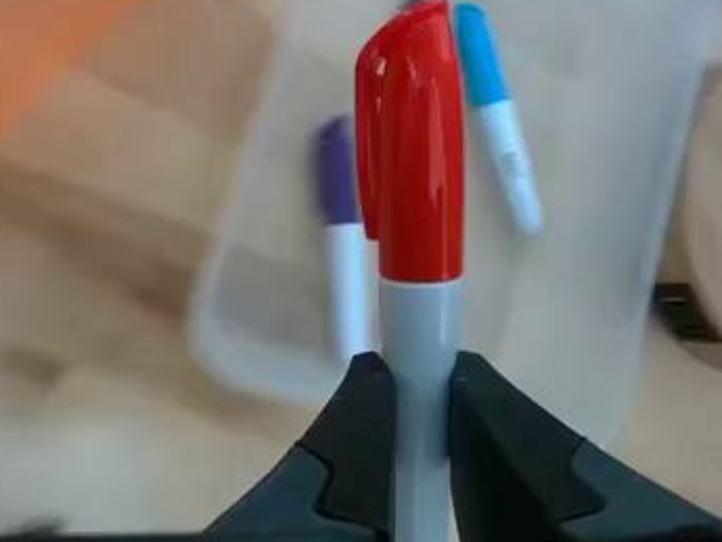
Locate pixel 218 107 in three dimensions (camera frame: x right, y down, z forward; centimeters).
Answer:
(-4.9, -5.6, 23.5)

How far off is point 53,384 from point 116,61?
0.11 metres

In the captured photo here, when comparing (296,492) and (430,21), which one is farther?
(430,21)

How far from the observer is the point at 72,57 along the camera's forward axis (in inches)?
8.75

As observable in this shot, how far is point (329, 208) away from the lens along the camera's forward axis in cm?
24.3

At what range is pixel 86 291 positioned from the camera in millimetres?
221

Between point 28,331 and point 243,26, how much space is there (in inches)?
4.91

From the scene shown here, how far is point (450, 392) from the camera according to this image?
101 millimetres

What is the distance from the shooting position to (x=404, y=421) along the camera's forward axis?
98 mm

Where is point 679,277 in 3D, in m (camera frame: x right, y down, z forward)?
(0.121, 0.002, 0.258)

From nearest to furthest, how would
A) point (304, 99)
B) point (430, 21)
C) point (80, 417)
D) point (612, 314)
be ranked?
point (430, 21) < point (80, 417) < point (304, 99) < point (612, 314)

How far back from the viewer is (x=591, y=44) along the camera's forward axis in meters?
0.28

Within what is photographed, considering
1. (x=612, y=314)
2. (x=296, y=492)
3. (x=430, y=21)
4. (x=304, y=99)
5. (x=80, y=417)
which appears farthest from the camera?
(x=612, y=314)

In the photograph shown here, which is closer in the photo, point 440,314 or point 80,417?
point 440,314

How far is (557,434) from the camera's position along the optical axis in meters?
0.08

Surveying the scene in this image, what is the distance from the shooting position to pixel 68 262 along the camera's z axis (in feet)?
0.72

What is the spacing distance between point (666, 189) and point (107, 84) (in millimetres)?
206

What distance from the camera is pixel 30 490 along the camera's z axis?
0.701 feet

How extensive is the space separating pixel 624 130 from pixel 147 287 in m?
0.20

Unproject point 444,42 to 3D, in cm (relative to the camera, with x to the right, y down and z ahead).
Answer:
(1.1, -2.9, 8.7)

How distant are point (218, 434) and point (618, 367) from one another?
0.16 meters

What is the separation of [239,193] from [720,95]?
0.18 meters

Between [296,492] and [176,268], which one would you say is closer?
[296,492]
